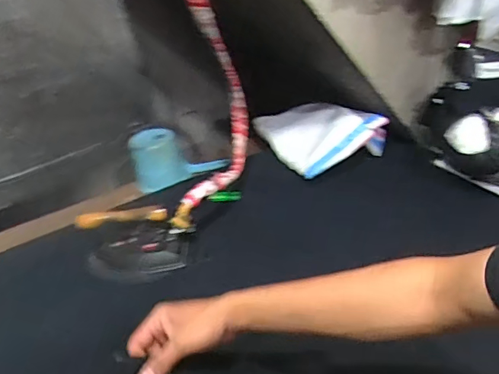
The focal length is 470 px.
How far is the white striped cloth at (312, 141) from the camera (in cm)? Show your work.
Edge pixels: (271, 150), (388, 118)
Real size ≈ 34.5 cm
Size in pixels = √((388 - 271)² + (150 - 118)²) = 121 px
Distance from the camera = focal length · real size / size in pixels = 470 · 34.5 / 121 = 134.0 cm
